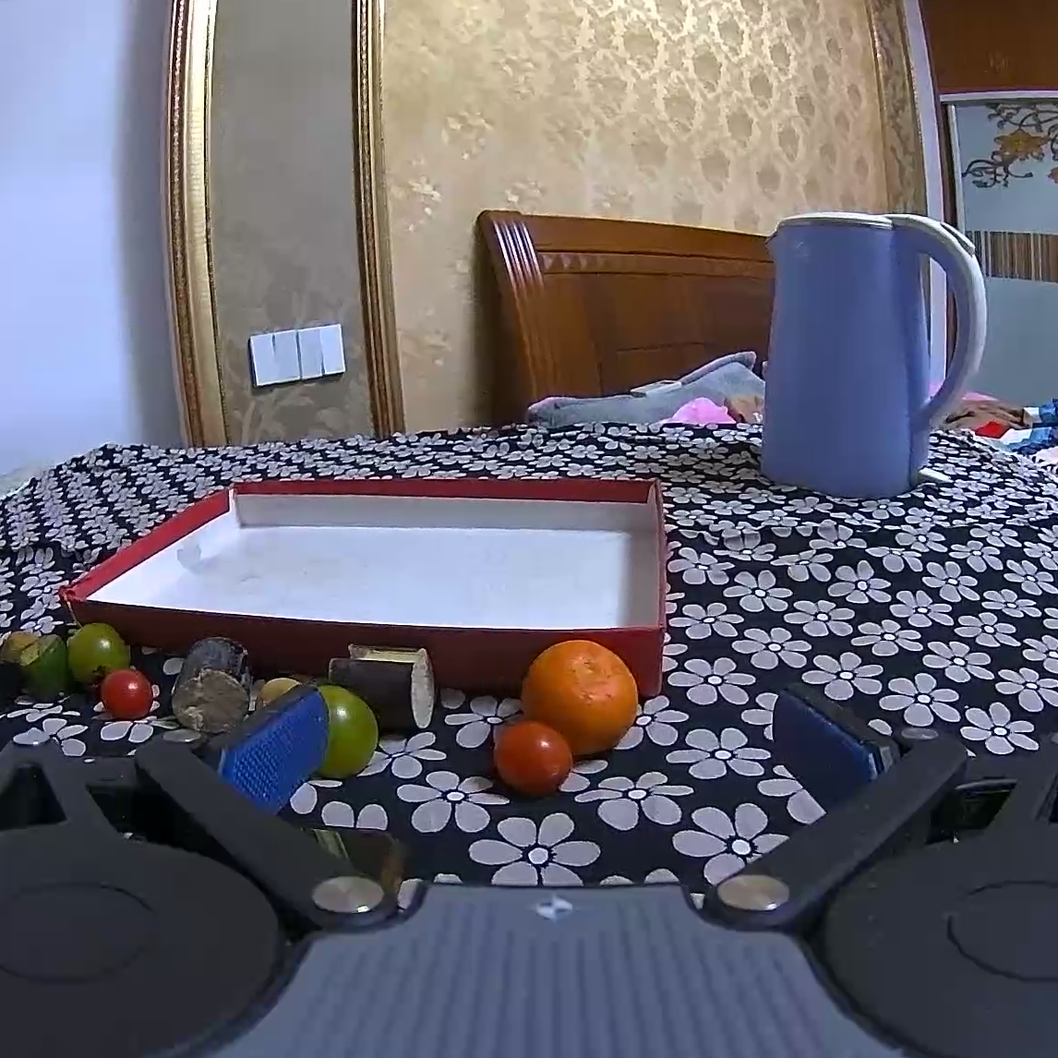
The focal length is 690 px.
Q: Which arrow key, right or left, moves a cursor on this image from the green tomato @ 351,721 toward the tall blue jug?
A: right
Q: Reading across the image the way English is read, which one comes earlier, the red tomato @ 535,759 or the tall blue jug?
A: the red tomato
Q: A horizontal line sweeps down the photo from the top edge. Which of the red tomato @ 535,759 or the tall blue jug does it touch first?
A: the tall blue jug
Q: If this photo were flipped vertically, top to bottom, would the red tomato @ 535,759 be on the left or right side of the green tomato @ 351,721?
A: right
